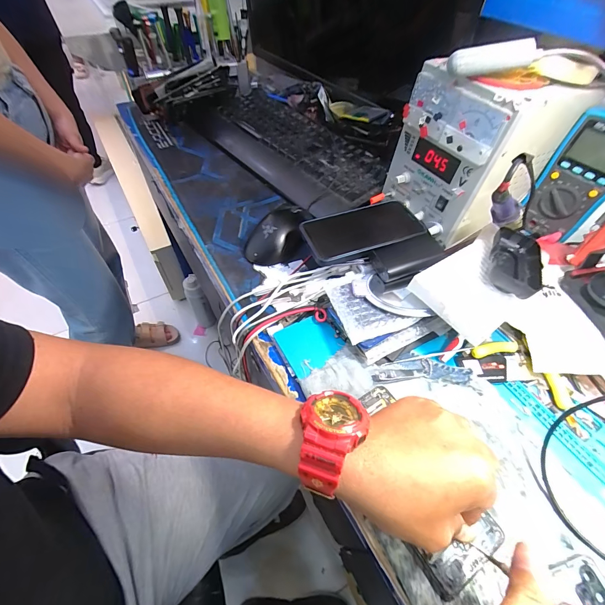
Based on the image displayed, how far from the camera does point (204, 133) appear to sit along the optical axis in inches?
26.69

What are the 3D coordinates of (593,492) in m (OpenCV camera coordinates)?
(0.261, 0.171, 0.279)

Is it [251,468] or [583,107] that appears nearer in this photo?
[583,107]

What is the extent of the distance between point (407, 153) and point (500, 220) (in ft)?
0.542

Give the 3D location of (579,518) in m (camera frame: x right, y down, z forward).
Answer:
(0.238, 0.185, 0.267)

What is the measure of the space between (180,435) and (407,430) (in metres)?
0.172

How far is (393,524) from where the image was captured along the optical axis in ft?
0.674

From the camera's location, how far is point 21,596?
229 mm

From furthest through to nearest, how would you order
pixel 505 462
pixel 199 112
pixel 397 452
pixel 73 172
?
pixel 199 112 > pixel 73 172 > pixel 505 462 > pixel 397 452

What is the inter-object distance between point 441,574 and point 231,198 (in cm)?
54.6

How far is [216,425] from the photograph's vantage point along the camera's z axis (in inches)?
9.27

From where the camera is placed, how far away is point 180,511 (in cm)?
44.3

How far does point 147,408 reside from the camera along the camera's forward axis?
0.243m

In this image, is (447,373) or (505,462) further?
(447,373)

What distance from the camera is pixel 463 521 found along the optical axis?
248mm

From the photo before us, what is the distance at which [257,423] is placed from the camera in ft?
0.757

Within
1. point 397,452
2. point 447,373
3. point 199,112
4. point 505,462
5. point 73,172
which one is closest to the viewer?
point 397,452

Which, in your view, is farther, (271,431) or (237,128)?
(237,128)

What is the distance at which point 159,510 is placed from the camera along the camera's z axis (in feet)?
1.424

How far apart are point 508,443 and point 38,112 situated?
0.896 meters

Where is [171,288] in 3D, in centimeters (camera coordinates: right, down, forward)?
(-57.4, -6.2, 136.3)

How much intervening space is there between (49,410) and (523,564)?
351 mm

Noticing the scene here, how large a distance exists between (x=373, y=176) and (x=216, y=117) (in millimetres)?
404
